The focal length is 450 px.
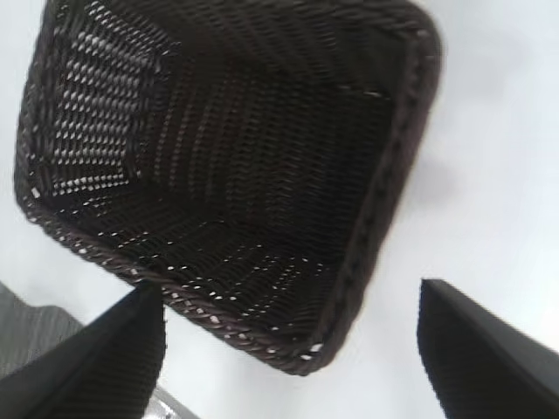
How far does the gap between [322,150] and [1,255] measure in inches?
16.08

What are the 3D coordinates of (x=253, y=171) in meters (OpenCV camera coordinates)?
(-0.023, -0.023, 0.359)

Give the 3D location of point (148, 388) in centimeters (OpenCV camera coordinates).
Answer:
(-3.2, 4.6, 10.9)

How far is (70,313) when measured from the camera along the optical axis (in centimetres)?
46.4

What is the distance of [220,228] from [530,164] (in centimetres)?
22.2

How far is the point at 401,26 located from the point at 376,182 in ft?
0.23

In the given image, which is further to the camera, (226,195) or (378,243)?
(226,195)

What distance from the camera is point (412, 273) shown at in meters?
0.30

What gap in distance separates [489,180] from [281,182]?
146mm

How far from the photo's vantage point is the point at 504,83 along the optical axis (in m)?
0.28

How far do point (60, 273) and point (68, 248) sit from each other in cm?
17.7

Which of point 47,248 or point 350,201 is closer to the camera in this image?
point 350,201

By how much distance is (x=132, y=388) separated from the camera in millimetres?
100

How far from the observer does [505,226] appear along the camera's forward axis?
0.925 feet

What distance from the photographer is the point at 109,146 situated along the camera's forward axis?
401 mm

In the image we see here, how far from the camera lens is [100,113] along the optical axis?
1.272ft

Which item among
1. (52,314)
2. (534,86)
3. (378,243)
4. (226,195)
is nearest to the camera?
(378,243)

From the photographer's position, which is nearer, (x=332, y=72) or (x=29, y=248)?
(x=332, y=72)

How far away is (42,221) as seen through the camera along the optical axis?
341 millimetres

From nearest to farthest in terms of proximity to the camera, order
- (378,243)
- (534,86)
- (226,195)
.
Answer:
1. (378,243)
2. (534,86)
3. (226,195)

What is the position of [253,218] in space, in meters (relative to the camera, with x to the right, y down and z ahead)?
(-0.023, 0.015, 0.357)

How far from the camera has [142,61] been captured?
0.40 m

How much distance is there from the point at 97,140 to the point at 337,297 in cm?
27.5
